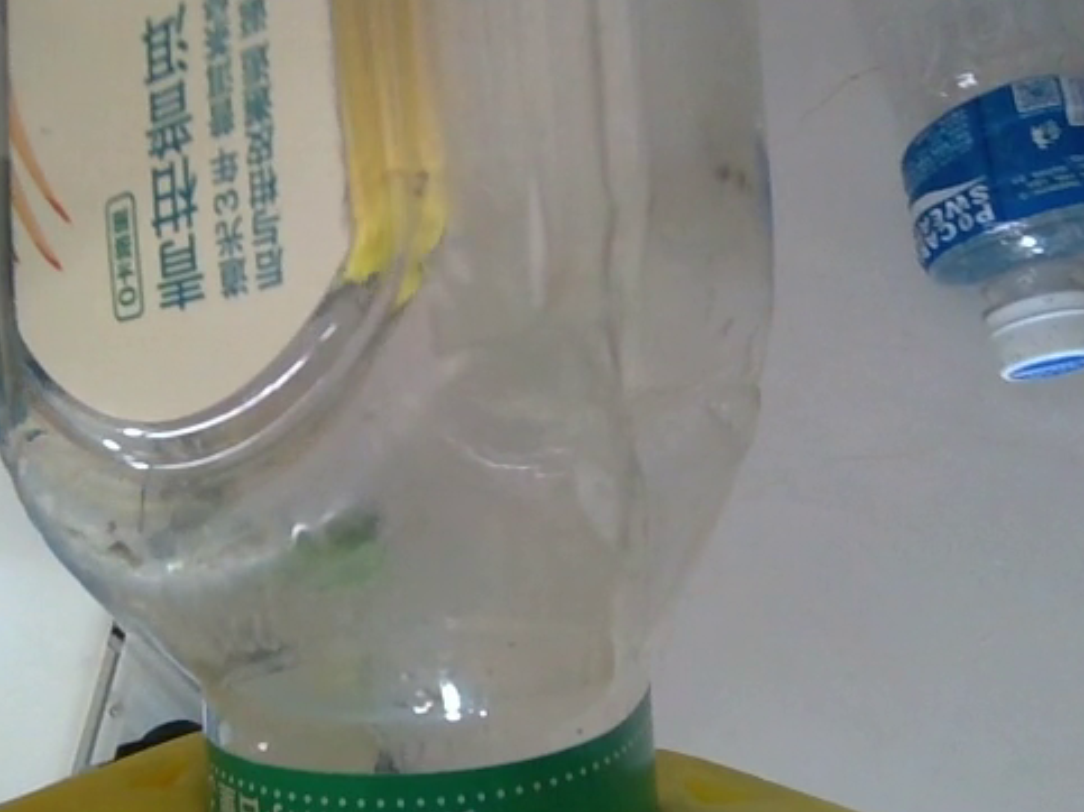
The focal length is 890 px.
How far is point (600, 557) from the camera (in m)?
0.07
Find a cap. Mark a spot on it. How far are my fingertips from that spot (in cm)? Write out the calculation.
Where the fingertips would meet: at (448, 784), depth ≈ 9.4 cm
Cap: at (1046, 335), depth ≈ 28.0 cm
Ahead = object depth - fingertip depth = 28.0 - 9.4 = 18.6 cm
Right of the fingertips ≈ 19.5 cm
Down from the fingertips ≈ -7.7 cm
Distance = sqrt(ahead^2 + right^2 + down^2) = sqrt(18.6^2 + 19.5^2 + (-7.7)^2) = 28.0 cm
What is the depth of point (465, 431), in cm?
6.5
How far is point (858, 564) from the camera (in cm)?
35.3
